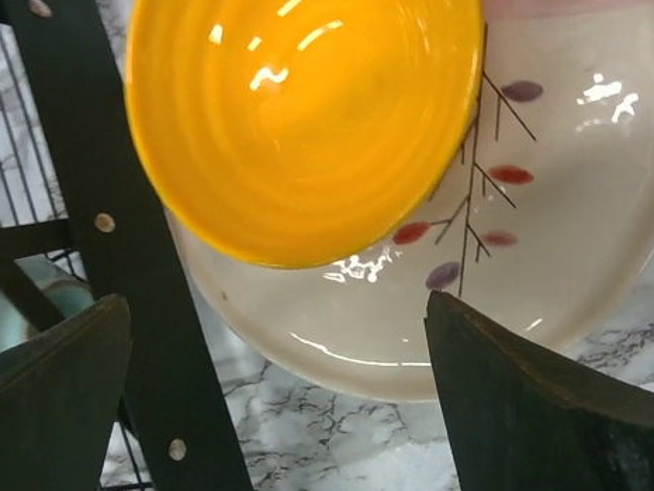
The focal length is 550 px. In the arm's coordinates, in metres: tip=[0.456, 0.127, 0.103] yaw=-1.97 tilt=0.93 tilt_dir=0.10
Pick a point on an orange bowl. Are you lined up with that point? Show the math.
Orange bowl: at (303, 62)
Going straight down, the gripper lands at: (390, 269)
Error right in the picture ≈ -0.026 m
Error up in the picture ≈ 0.078 m
Picture right, in the arm's axes = (cos(yaw), sin(yaw)) = (cos(-1.97), sin(-1.97)) = (-0.389, -0.921)
Picture up, in the arm's axes = (-sin(yaw), cos(yaw)) = (0.921, -0.389)
Move = error right × picture right + error up × picture up = -0.026 × (-0.389, -0.921) + 0.078 × (0.921, -0.389) = (0.082, -0.006) m
Target = tip + move = (0.456, 0.127) + (0.082, -0.006) = (0.538, 0.121) m
Length of the move = √(0.082² + (-0.006)²) = 0.082 m
Lined up (within 0.02 m)? 0.082 ≥ 0.02, so no
